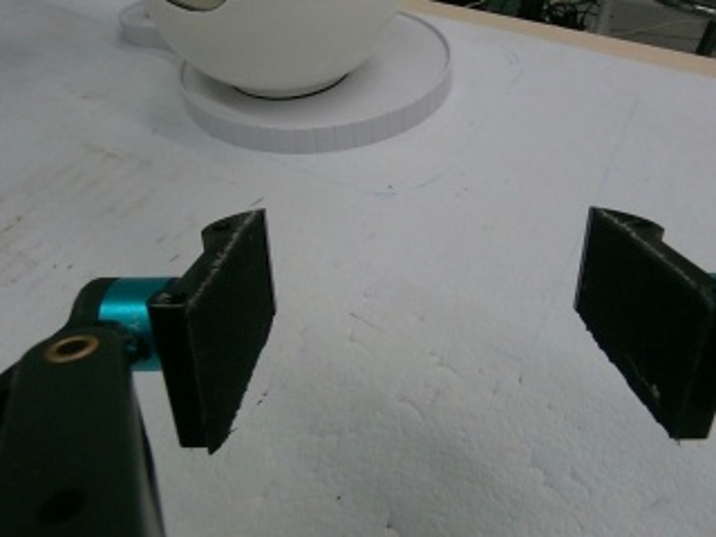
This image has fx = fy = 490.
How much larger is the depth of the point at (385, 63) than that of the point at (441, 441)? It's 140 mm farther away.
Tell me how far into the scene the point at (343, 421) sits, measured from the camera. It's about 158 mm away.
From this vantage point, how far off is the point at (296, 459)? Somewhere near 151 mm.
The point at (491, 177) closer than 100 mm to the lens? No.
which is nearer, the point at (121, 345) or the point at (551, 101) Pretty sure it's the point at (121, 345).
